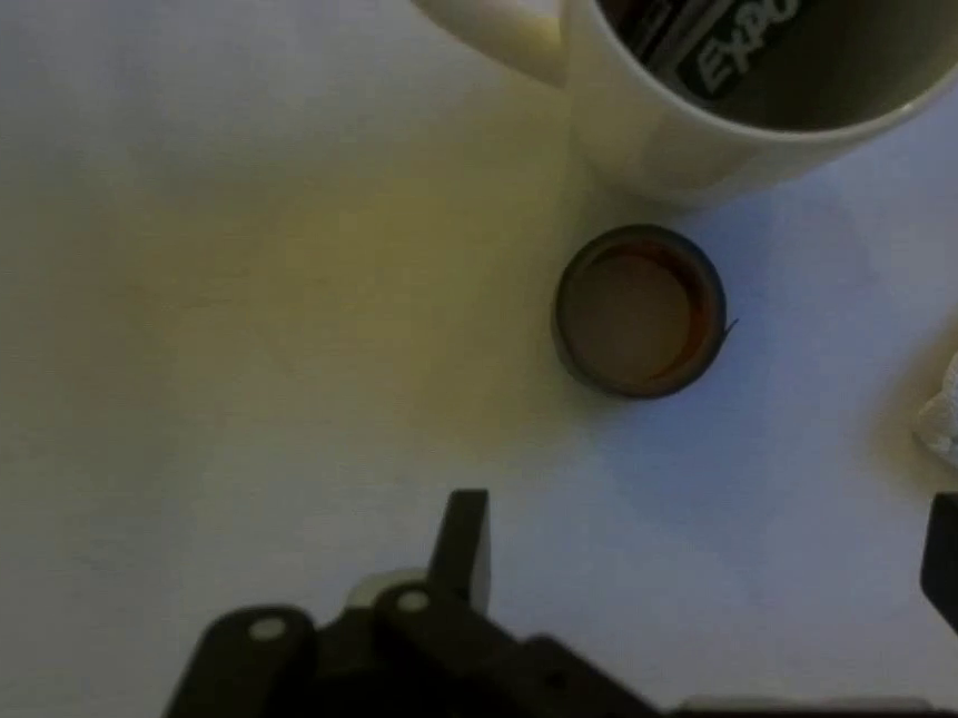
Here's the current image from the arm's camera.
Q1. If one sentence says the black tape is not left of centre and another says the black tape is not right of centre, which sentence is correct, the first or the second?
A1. the first

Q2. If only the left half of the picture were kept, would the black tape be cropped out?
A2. yes

